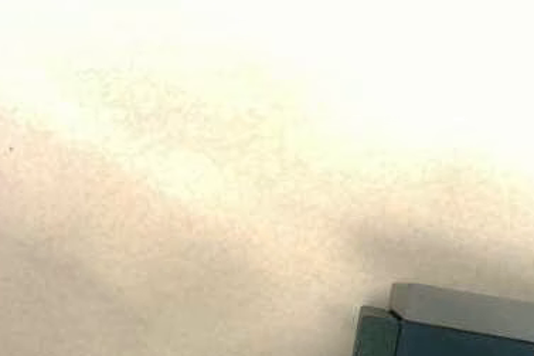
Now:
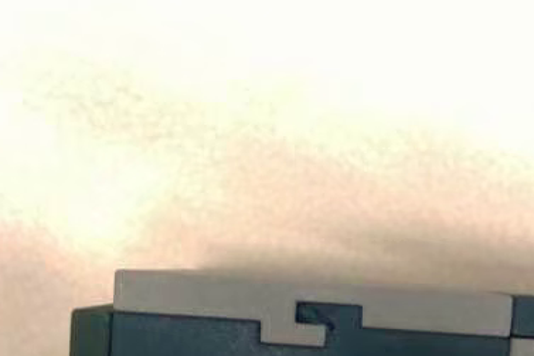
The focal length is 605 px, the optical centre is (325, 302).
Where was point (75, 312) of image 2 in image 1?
[366, 317]
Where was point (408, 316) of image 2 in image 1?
out of view
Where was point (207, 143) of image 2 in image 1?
[419, 164]
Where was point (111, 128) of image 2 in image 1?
[329, 141]
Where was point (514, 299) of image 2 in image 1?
out of view
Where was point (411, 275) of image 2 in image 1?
out of view
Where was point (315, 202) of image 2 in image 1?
[517, 229]
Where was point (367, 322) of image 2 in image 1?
out of view
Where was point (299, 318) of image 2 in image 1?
out of view
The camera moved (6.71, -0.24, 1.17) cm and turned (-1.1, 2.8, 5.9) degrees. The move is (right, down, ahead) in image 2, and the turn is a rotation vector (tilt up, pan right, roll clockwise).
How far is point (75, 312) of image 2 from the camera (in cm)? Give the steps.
Match in image 1: (366, 317)
Lens distortion: small
With the camera's turn undone = (366, 317) rotated by (1.1, -2.8, -5.9) degrees = (337, 303)
Shift in x = 337 - 75 = 262 px
Pixels from centre = 337 - 325 = 12 px
Depth = (focal length × move right - pixels from centre × move ahead) / shift = (605 × 6.71 - 12 × 1.17) / 262 = (4059.55 - 14.04) / 262 = 4045.51 / 262 = 15.4 cm
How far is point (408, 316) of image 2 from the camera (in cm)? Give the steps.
Match in image 1: out of view, so can't triangulate
Estimated depth ≈ 15.3 cm
